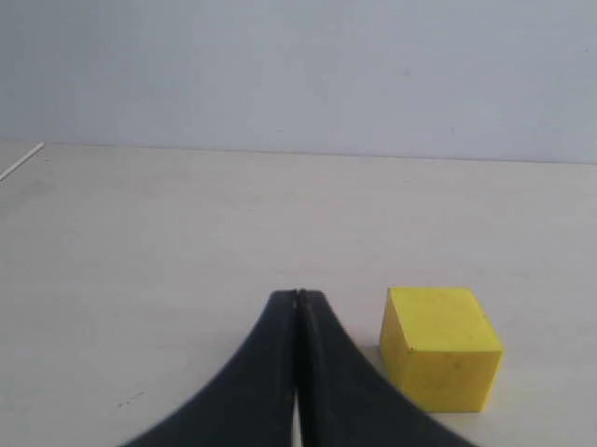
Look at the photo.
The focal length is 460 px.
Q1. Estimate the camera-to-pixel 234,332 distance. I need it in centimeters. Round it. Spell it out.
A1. thirty-seven centimetres

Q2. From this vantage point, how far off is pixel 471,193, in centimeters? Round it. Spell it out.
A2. sixty-one centimetres

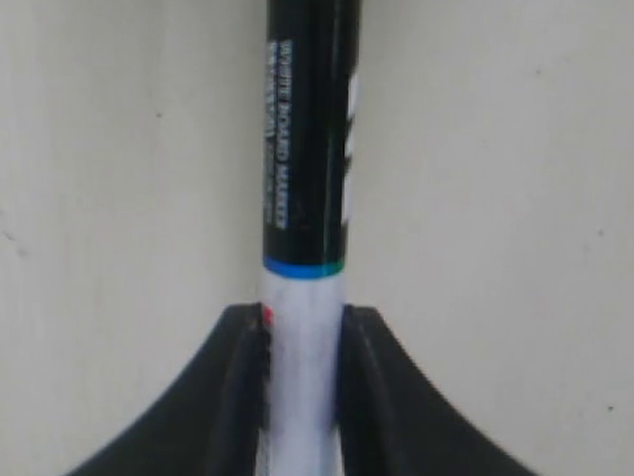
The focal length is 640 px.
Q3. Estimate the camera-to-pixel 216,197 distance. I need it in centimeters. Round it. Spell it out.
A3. fifteen centimetres

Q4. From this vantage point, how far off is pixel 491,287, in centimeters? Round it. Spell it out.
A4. sixteen centimetres

